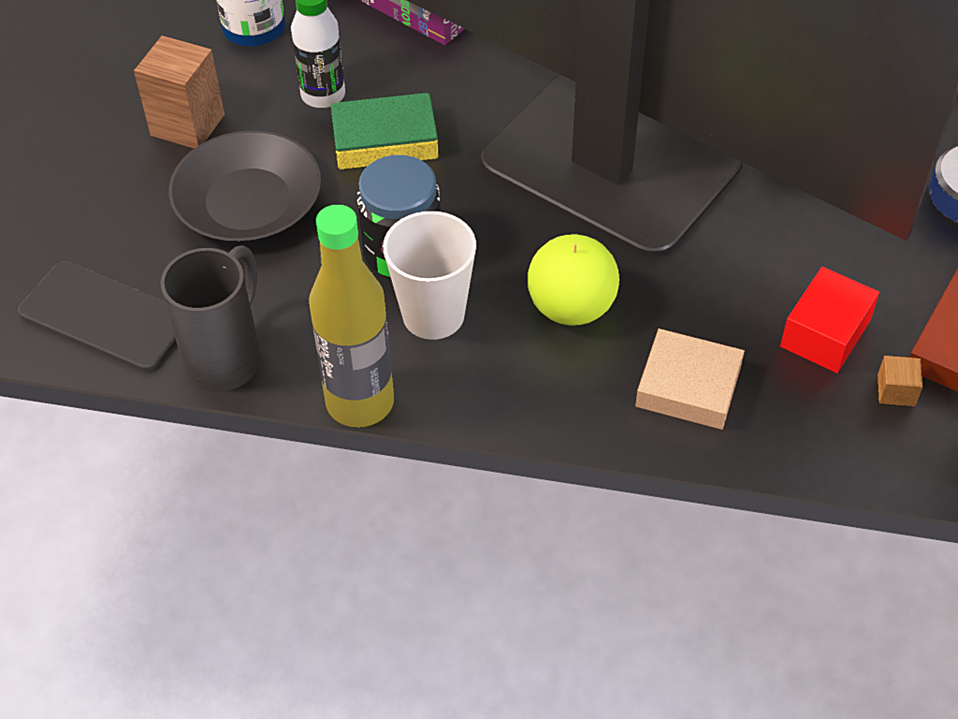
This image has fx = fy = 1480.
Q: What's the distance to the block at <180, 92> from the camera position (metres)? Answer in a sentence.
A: Measured from the camera, the block at <180, 92> is 1.42 metres away.
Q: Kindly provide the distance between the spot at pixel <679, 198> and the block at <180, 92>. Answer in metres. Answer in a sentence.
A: The distance of the spot at pixel <679, 198> from the block at <180, 92> is about 0.49 metres.
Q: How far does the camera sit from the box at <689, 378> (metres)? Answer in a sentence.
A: The box at <689, 378> sits 1.27 metres from the camera.
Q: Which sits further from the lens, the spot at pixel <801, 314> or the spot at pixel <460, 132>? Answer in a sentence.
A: Of the spot at pixel <460, 132> and the spot at pixel <801, 314>, the one with the larger depth is the spot at pixel <460, 132>.
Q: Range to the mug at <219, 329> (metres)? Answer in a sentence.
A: Relative to the camera, the mug at <219, 329> sits at a depth of 1.23 metres.
